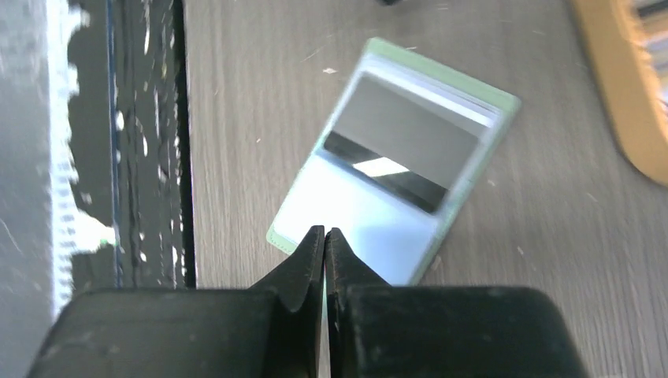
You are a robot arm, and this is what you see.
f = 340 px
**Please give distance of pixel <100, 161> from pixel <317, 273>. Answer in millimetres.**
269 mm

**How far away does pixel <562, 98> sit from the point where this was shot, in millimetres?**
208 mm

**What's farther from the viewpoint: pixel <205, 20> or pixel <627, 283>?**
Pixel <205, 20>

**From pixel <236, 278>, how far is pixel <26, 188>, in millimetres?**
214 mm

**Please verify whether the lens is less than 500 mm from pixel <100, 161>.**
Yep

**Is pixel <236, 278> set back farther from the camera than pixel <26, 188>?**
Nope

